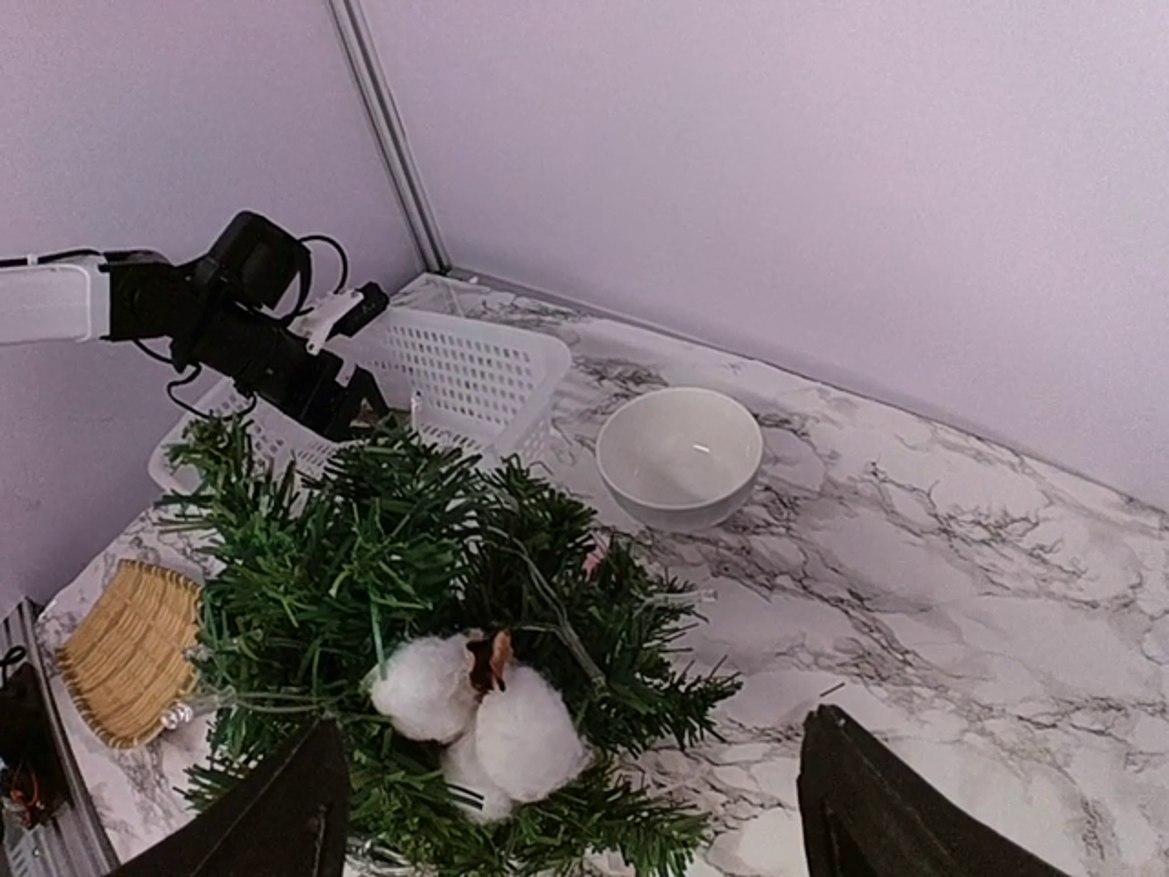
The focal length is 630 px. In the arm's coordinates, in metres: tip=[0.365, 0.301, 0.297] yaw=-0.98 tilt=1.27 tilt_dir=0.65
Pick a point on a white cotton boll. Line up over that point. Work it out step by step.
White cotton boll: pixel (530, 744)
Spot straight below the gripper: (647, 856)
Error right in the image ~ -0.019 m
Error up in the image ~ 0.017 m
Image right, in the arm's axes = (cos(yaw), sin(yaw)) = (cos(-0.98), sin(-0.98)) = (0.557, -0.830)
Image up, in the arm's axes = (-sin(yaw), cos(yaw)) = (0.830, 0.557)
Move = error right * image right + error up * image up = -0.019 * (0.557, -0.830) + 0.017 * (0.830, 0.557) = (0.004, 0.025) m
New position = tip + move = (0.365, 0.301) + (0.004, 0.025) = (0.369, 0.326) m
Length of the move = sqrt(0.004**2 + 0.025**2) = 0.025 m
Lined up before moving (within 0.02 m)? 0.025 >= 0.02, so no
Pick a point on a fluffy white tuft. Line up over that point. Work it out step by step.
Fluffy white tuft: pixel (464, 771)
Spot straight below the gripper: (647, 856)
Error right in the image ~ -0.037 m
Error up in the image ~ 0.013 m
Image right, in the arm's axes = (cos(yaw), sin(yaw)) = (cos(-0.98), sin(-0.98)) = (0.557, -0.830)
Image up, in the arm's axes = (-sin(yaw), cos(yaw)) = (0.830, 0.557)
Move = error right * image right + error up * image up = -0.037 * (0.557, -0.830) + 0.013 * (0.830, 0.557) = (-0.010, 0.038) m
New position = tip + move = (0.365, 0.301) + (-0.010, 0.038) = (0.355, 0.339) m
Length of the move = sqrt((-0.010)**2 + 0.038**2) = 0.039 m
Lined up before moving (within 0.02 m)? 0.039 >= 0.02, so no
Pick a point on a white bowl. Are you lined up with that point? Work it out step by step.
White bowl: pixel (680, 448)
Spot straight below the gripper: (647, 856)
Error right in the image ~ 0.041 m
Error up in the image ~ 0.309 m
Image right, in the arm's axes = (cos(yaw), sin(yaw)) = (cos(-0.98), sin(-0.98)) = (0.557, -0.830)
Image up, in the arm's axes = (-sin(yaw), cos(yaw)) = (0.830, 0.557)
Move = error right * image right + error up * image up = 0.041 * (0.557, -0.830) + 0.309 * (0.830, 0.557) = (0.279, 0.138) m
New position = tip + move = (0.365, 0.301) + (0.279, 0.138) = (0.644, 0.439) m
Length of the move = sqrt(0.279**2 + 0.138**2) = 0.311 m
Lined up (within 0.02 m)? 0.311 >= 0.02, so no
